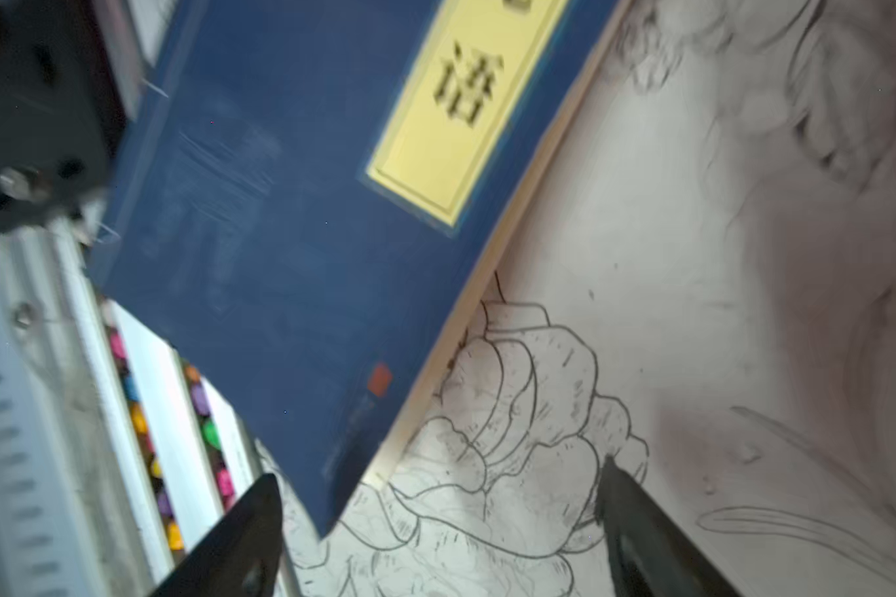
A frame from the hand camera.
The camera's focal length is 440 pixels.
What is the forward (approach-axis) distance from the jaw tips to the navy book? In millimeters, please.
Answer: 67 mm.
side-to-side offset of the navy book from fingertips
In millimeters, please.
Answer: Left: 8 mm.
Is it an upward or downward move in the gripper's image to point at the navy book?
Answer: Up.
